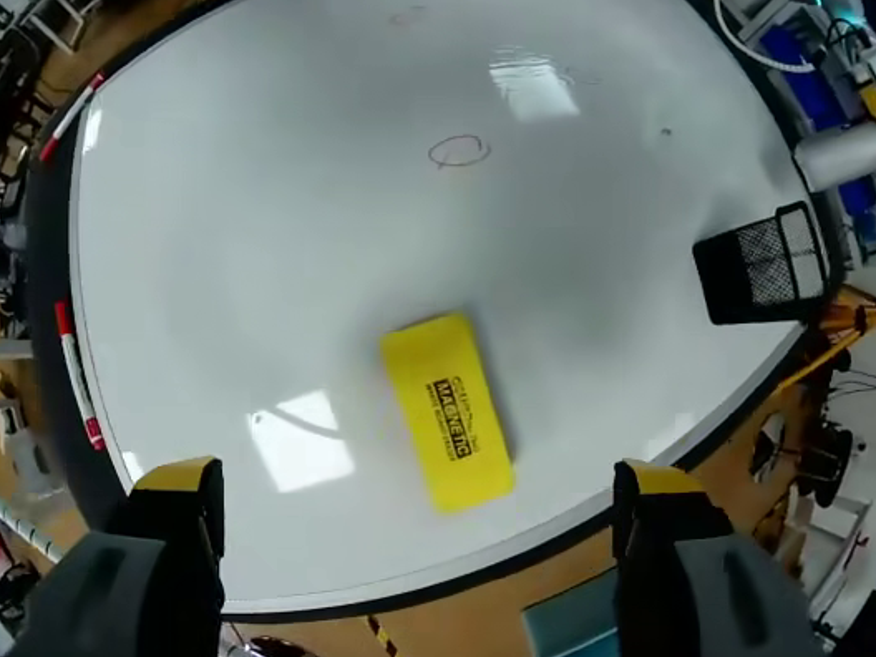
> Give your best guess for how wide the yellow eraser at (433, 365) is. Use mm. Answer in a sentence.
The width across the yellow eraser at (433, 365) works out to 44 millimeters.
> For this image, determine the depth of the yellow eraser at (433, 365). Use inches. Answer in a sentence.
The yellow eraser at (433, 365) has a depth from the camera of 7.2 inches.
